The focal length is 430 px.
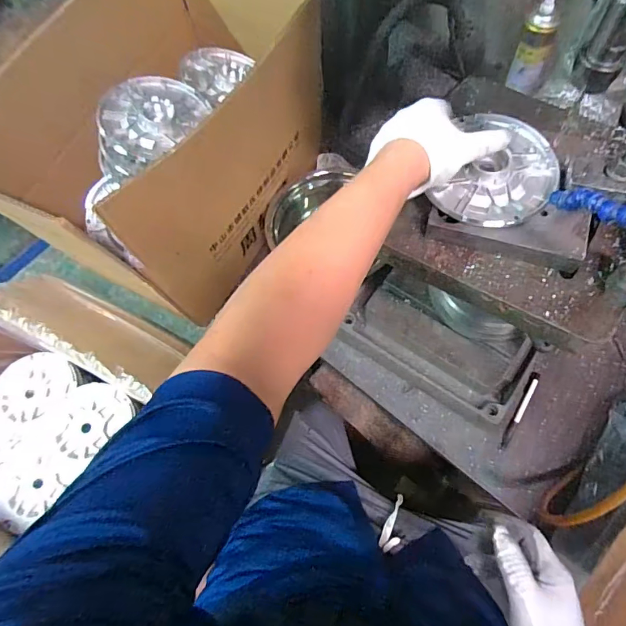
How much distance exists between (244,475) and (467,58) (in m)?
1.00

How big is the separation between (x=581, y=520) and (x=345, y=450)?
15.00 inches

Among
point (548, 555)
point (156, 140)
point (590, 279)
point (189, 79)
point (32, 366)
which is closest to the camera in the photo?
point (548, 555)

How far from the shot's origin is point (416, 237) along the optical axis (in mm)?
444

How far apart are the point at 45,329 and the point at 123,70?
0.41m

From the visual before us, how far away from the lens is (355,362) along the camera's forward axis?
2.343 feet

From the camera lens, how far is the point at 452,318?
63.6 cm

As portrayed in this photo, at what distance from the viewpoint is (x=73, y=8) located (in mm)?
645

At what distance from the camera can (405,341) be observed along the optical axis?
65.8 centimetres

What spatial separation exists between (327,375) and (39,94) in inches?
26.78

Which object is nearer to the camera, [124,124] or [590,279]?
[590,279]

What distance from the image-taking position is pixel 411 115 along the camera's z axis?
1.389ft

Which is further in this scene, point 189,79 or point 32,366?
point 32,366

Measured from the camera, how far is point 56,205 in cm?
72.0

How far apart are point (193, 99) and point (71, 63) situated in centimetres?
18.9

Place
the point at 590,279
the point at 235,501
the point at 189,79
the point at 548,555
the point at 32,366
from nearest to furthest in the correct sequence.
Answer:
the point at 235,501 < the point at 548,555 < the point at 590,279 < the point at 189,79 < the point at 32,366

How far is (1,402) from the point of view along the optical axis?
735mm

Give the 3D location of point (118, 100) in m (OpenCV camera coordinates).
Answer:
(-0.235, -0.261, 0.592)

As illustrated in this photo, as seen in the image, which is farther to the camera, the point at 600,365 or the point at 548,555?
the point at 600,365

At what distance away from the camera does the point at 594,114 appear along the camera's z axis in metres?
0.50

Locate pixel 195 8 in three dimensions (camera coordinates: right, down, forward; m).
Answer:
(-0.180, -0.482, 0.756)

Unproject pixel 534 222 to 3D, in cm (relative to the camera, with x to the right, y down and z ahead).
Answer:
(21.8, -8.7, 40.6)

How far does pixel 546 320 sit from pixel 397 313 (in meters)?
0.29
